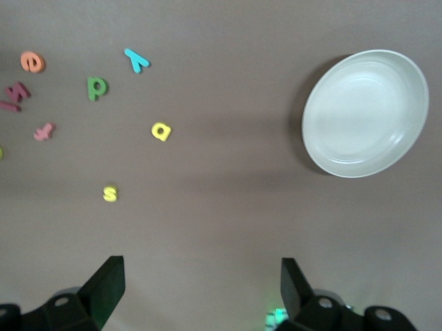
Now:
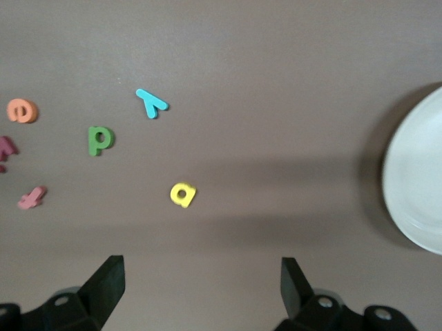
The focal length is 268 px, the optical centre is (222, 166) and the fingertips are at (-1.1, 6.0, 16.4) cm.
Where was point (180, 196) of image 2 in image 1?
[159, 132]
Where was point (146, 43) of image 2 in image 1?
[131, 11]
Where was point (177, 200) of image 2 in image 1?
[157, 135]
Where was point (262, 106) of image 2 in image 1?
[220, 66]
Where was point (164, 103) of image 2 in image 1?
[146, 61]
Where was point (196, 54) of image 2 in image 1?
[170, 23]
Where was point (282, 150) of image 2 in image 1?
[234, 102]
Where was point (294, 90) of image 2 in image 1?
[244, 55]
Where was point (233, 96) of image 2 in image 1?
[199, 58]
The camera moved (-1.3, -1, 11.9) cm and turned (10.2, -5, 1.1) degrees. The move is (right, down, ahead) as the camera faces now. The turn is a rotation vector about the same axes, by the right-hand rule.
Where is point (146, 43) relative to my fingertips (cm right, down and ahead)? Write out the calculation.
Same point in image 1: (131, 11)
Lens distortion: small
Without the rotation = (131, 11) rotated by (-10.2, 5, -1.1) degrees = (160, 73)
Shift in y = 73 - 43 = 30 px
Pixels from centre = 73 - 166 = -93 px
Depth = (focal length · move down - pixels from centre · move ahead) / shift = (268 · (-1) - (-93) · 11.9) / 30 = (-268 - (-1106.7)) / 30 = 838.7 / 30 = 28.0 cm
Right of the camera = (x - centre x) · depth / focal length = (146 - 222) · 28.0 / 268 = -7.9 cm
Down from the camera = (y - centre y) · depth / focal length = (43 - 166) · 28.0 / 268 = -12.9 cm
From the fingertips = (right, down, depth) - fingertips = (-7.9, -12.9, 28.0) - (-1.1, 6.0, 16.4) = (-6.8, -18.9, 11.6) cm
Between the fingers? no
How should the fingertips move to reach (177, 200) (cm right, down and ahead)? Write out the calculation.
Same point in image 1: (157, 135)
Lens distortion: small
Without the rotation = (157, 135) rotated by (-10.2, 5, -1.1) degrees = (181, 184)
Shift in y = 184 - 200 = -16 px
Pixels from centre = 184 - 166 = 18 px
Depth = (focal length · move down - pixels from centre · move ahead) / shift = (268 · (-1) - 18 · 11.9) / (-16) = (-268 - 214.2) / (-16) = -482.2 / (-16) = 30.1 cm
Right of the camera = (x - centre x) · depth / focal length = (177 - 222) · 30.1 / 268 = -5.1 cm
Down from the camera = (y - centre y) · depth / focal length = (200 - 166) · 30.1 / 268 = 3.8 cm
From the fingertips = (right, down, depth) - fingertips = (-5.1, 3.8, 30.1) - (-1.1, 6.0, 16.4) = (-4.0, -2.2, 13.7) cm
Between the fingers? no
